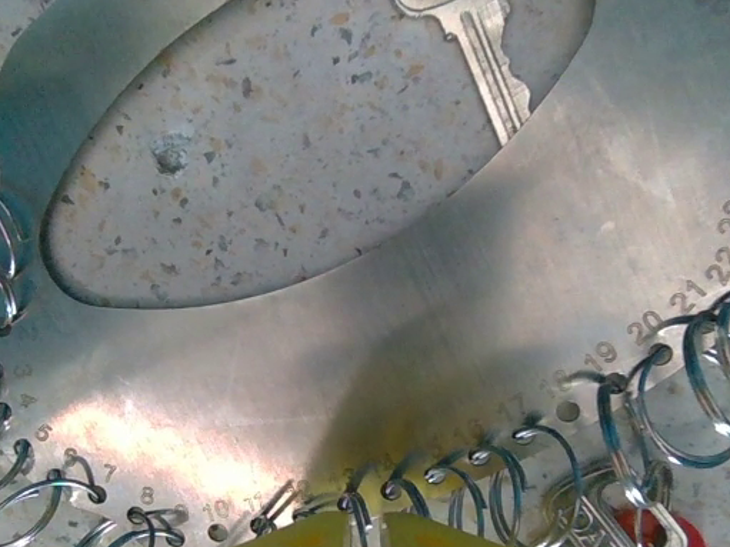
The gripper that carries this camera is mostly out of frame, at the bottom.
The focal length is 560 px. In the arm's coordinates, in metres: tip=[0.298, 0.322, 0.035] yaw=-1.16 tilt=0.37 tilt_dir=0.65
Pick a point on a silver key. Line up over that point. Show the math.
Silver key: pixel (470, 10)
Going straight down, the gripper lands at: (374, 489)
Offset right in the picture ≈ 0.019 m
Offset up in the picture ≈ 0.091 m
Picture right, in the arm's axes = (cos(yaw), sin(yaw)) = (cos(-1.16), sin(-1.16)) = (0.399, -0.917)
Picture up, in the arm's axes = (-sin(yaw), cos(yaw)) = (0.917, 0.399)
Move = offset right * picture right + offset up * picture up = 0.019 * (0.399, -0.917) + 0.091 * (0.917, 0.399) = (0.091, 0.019) m
Goal = tip + move = (0.298, 0.322) + (0.091, 0.019) = (0.389, 0.341) m
Distance to move = sqrt(0.091^2 + 0.019^2) = 0.093 m
Lined up already (within 0.02 m)? 0.093 >= 0.02, so no
